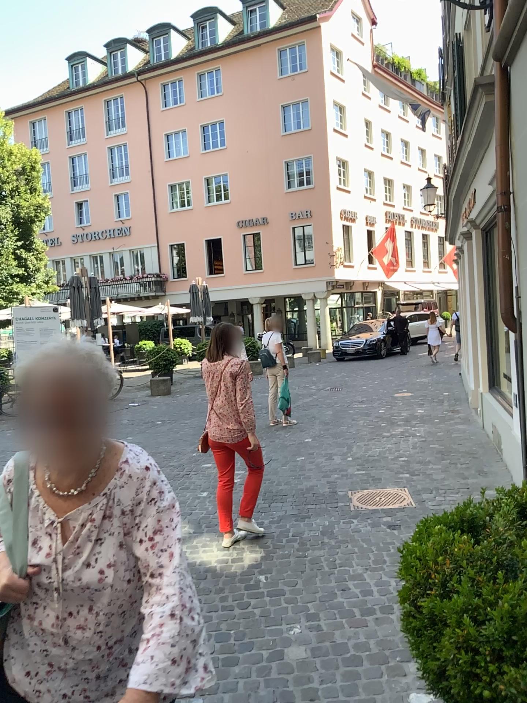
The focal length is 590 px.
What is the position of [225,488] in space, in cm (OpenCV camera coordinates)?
(-29, 102, 427)

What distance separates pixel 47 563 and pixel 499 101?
14.5ft

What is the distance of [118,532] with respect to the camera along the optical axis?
1305 millimetres

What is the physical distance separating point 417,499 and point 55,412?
156 inches

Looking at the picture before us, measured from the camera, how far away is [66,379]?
1241 mm

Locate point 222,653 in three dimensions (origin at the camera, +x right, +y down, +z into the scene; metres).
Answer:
(-0.20, 1.47, 2.82)

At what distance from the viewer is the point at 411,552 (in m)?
1.37

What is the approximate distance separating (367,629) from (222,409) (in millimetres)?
1782

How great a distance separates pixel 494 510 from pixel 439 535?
0.19 metres

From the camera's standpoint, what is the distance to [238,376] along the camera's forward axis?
13.7ft

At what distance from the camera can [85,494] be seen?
52.2 inches

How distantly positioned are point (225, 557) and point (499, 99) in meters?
3.87

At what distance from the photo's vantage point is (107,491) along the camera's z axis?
52.1 inches

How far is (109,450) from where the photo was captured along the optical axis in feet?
4.49

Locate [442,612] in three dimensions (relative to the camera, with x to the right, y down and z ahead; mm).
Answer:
(358, 531, 1183)

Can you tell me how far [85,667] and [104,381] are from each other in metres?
0.64

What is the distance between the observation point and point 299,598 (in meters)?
3.28

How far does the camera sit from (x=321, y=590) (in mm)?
3359
